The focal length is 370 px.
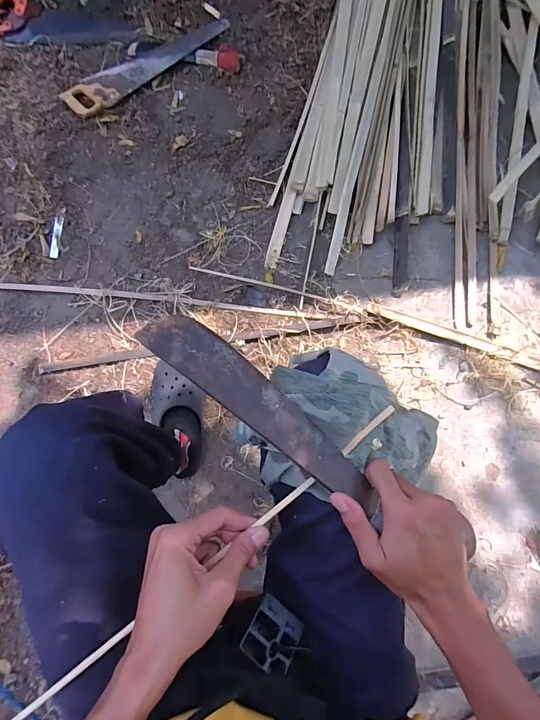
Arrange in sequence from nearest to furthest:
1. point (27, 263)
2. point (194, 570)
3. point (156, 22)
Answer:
point (194, 570) → point (27, 263) → point (156, 22)

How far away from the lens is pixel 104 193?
1.029 m

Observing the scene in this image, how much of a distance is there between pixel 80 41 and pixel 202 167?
1.866ft

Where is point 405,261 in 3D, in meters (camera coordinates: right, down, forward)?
(0.340, -0.248, 0.940)

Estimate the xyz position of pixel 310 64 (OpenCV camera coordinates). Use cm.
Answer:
(11.8, -87.4, 110.3)

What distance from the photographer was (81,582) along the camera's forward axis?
335 millimetres

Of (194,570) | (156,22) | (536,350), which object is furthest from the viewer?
(156,22)

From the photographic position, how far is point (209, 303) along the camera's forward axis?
935 mm

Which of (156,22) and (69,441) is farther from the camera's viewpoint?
(156,22)

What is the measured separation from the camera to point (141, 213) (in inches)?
39.83

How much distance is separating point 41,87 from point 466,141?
122.0cm

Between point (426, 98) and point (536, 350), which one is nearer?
point (536, 350)

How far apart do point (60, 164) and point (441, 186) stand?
1.049m

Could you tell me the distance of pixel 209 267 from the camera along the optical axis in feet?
3.180

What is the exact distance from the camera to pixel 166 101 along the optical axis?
3.595 feet

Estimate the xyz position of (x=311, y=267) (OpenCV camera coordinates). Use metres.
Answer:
(0.106, -0.240, 0.966)

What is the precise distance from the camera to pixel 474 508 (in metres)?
0.805

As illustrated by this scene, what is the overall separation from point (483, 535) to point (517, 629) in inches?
7.04

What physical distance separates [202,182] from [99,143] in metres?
0.317

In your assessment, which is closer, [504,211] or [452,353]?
[452,353]

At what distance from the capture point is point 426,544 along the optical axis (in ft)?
1.055

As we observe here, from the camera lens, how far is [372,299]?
0.947 metres

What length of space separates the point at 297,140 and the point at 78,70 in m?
0.686
